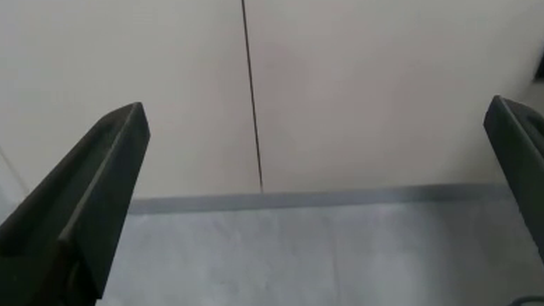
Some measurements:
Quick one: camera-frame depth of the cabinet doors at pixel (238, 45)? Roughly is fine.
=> about 0.60 m
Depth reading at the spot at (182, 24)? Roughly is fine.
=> about 0.57 m
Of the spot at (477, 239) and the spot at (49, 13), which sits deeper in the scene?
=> the spot at (477, 239)
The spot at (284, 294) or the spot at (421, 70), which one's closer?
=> the spot at (421, 70)
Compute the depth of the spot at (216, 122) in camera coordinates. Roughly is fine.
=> about 0.70 m
